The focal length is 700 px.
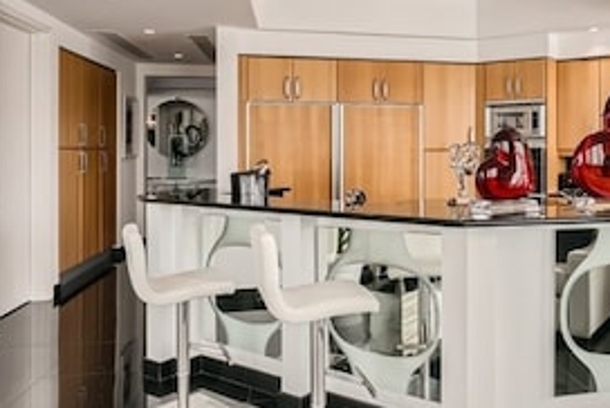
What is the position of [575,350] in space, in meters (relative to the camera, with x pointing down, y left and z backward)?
(0.63, -1.16, -2.91)

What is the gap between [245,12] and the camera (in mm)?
5548

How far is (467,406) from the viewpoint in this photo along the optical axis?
2752 mm

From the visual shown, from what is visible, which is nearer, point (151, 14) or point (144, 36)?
point (151, 14)

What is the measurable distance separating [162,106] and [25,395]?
6.12 meters

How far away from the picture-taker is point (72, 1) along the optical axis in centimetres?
537

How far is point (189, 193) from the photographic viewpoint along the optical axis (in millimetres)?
4396

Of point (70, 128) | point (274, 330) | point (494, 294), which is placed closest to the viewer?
point (494, 294)

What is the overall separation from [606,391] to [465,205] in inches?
40.2

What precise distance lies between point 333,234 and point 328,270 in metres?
0.17

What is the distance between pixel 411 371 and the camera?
3.06 meters

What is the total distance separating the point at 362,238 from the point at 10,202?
3844mm

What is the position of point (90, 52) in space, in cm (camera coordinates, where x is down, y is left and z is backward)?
(-152, 207, -735)

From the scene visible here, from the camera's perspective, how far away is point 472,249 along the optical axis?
2.71 metres

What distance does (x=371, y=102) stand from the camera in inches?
250

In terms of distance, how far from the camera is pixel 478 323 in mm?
2740

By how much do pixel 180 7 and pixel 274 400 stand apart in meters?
3.15

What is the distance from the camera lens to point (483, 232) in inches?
106

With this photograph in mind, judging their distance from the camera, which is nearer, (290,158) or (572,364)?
(572,364)

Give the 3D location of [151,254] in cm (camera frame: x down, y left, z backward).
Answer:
(28, 84, -425)

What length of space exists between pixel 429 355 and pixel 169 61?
7249 millimetres

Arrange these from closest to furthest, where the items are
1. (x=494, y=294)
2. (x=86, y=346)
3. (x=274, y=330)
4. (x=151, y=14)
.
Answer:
(x=494, y=294), (x=274, y=330), (x=86, y=346), (x=151, y=14)
